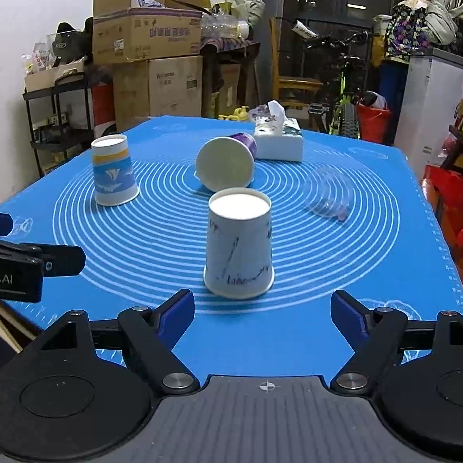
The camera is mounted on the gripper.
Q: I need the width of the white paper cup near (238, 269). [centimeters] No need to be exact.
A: Somewhere near 5 centimeters.
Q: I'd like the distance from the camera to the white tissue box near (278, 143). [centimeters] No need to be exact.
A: That's 51 centimeters.
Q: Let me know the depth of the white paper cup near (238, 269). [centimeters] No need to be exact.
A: Estimated at 24 centimeters.
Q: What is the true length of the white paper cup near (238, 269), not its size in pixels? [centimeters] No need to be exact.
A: About 10 centimeters, I think.
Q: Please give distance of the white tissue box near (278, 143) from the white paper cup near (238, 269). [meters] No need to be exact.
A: roughly 0.33 meters
